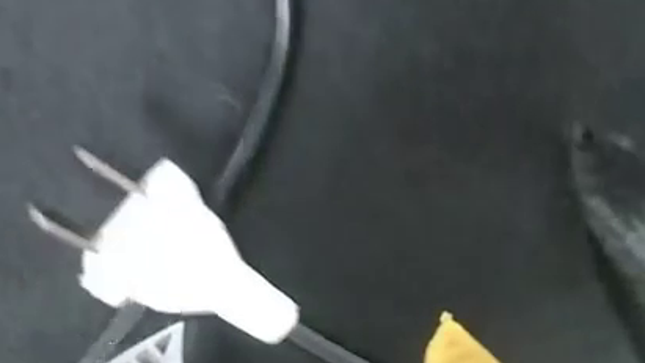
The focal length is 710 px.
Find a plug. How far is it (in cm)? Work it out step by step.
Location: (165, 255)
Endpoints: (109, 302), (214, 214)
Size in the image = sqrt((214 - 109)**2 + (302 - 214)**2) = 137 px
Physical size ~ 2.7 cm
Depth = focal length * physical size / size in the image = 710 * 2.7 / 137 = 14.0 cm
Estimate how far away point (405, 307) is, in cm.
15.3
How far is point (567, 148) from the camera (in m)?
0.15
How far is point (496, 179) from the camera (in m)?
0.15
